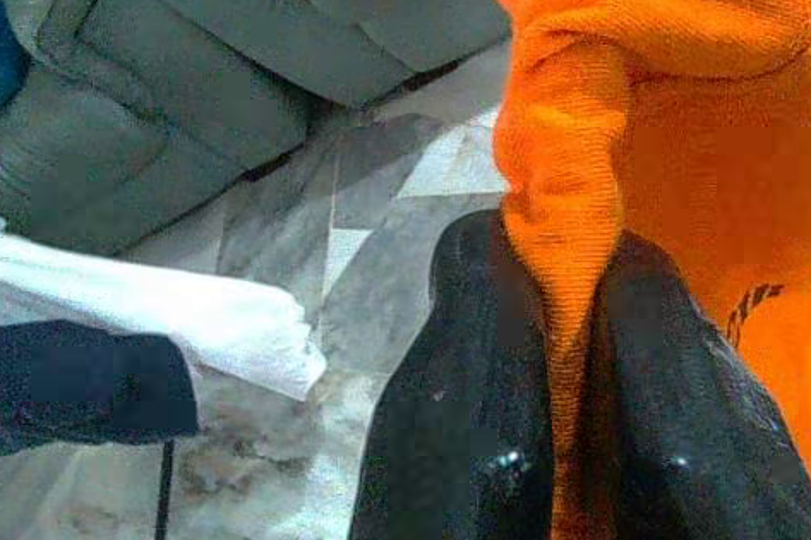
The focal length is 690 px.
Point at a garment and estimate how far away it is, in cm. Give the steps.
Location: (30, 384)
Opposite edges: (69, 322), (73, 440)
Span in pixels = √((73 - 69)² + (440 - 322)²) = 118 px
Physical span ≈ 10.5 cm
Depth = focal length × physical span / span in pixels = 690 × 10.5 / 118 = 61.4 cm
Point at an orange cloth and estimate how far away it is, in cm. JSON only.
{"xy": [681, 110], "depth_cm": 10.4}
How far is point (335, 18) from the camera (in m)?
1.01
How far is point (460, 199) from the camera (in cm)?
107.7
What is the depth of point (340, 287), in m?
1.12
